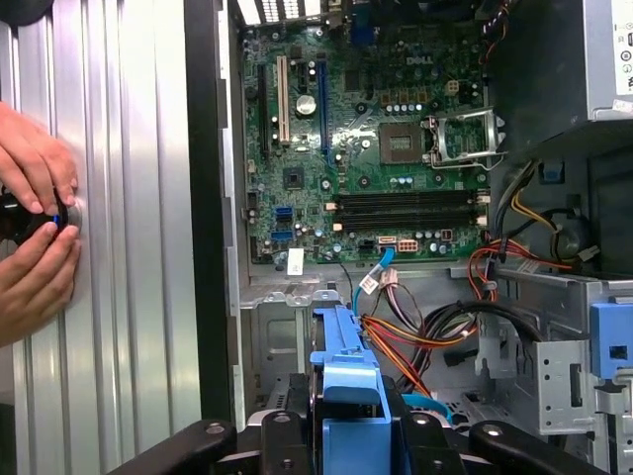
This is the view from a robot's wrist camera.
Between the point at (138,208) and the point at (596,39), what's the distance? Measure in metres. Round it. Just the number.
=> 0.42
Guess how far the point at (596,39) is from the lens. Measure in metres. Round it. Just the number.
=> 0.25
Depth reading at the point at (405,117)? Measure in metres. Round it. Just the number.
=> 0.40
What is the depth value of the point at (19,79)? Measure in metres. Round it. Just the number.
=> 0.43
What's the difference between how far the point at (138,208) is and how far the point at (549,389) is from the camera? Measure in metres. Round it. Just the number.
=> 0.17
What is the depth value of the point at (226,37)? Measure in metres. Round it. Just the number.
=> 0.25
